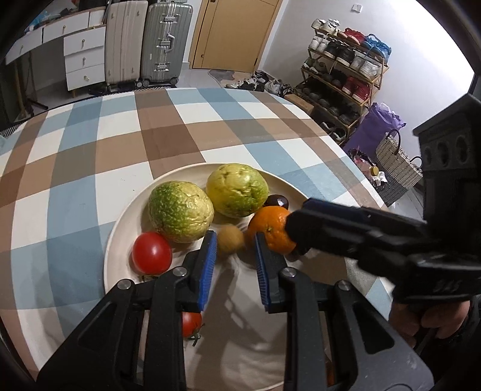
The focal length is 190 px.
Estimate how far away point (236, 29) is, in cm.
154.1
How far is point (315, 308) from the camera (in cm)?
5.6
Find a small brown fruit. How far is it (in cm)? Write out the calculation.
Pixel: (230, 239)
Endpoints: (229, 224), (232, 253)
Span in pixels = √((232 − 229)² + (253 − 224)²) = 29 px
True span ≈ 2.3 cm
Depth = focal length × true span / span in pixels = 190 × 2.3 / 29 = 15.1 cm
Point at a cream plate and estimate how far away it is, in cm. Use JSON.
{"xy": [120, 241], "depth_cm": 11.2}
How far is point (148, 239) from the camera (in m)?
0.110
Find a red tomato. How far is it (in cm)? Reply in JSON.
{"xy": [152, 253], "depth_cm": 10.7}
